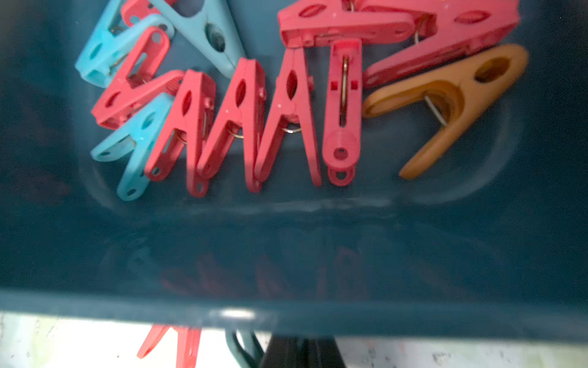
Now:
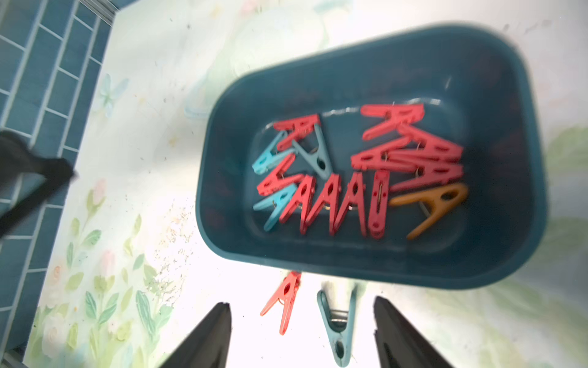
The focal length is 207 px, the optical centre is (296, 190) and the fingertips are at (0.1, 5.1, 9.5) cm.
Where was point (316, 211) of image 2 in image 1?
[220, 147]
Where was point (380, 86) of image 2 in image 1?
out of view
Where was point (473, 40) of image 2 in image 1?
out of view
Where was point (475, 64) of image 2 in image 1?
out of view
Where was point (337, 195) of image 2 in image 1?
[258, 106]
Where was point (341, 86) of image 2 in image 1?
out of view
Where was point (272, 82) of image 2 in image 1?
out of view
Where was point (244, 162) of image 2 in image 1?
[63, 63]
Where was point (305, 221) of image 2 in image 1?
[196, 170]
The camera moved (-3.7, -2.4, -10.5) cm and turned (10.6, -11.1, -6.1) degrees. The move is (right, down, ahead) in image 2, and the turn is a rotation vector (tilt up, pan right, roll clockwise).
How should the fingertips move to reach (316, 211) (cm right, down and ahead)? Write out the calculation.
Same point in image 1: (220, 147)
Lens distortion: small
Without the rotation = (220, 147) rotated by (-10.6, 11.1, 6.1) degrees = (267, 182)
Shift in x = 267 - 316 = -49 px
Pixels from centre = 267 - 296 = -29 px
Depth = (focal length · move right - pixels from centre · move ahead) / shift = (207 · (-3.7) - (-29) · (-10.5)) / (-49) = (-765.9 - 304.5) / (-49) = -1070.4 / (-49) = 21.8 cm
Right of the camera = (x - centre x) · depth / focal length = (316 - 296) · 21.8 / 207 = 2.1 cm
Down from the camera = (y - centre y) · depth / focal length = (211 - 190) · 21.8 / 207 = 2.2 cm
From the fingertips = (right, down, depth) - fingertips = (2.1, 2.2, 21.8) - (0.1, 5.1, 9.5) = (2.0, -2.9, 12.3) cm
Is that point where the fingertips would close? no
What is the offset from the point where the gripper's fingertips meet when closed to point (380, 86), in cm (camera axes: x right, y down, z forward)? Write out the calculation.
Same point in image 1: out of view, so can't triangulate
Estimated depth ≈ 19.1 cm
Right of the camera ≈ 7.7 cm
Down from the camera ≈ -9.0 cm
From the fingertips = (right, down, depth) - fingertips = (7.7, -9.0, 19.1) - (0.1, 5.1, 9.5) = (7.6, -14.1, 9.6) cm
Is that point where the fingertips would close? no
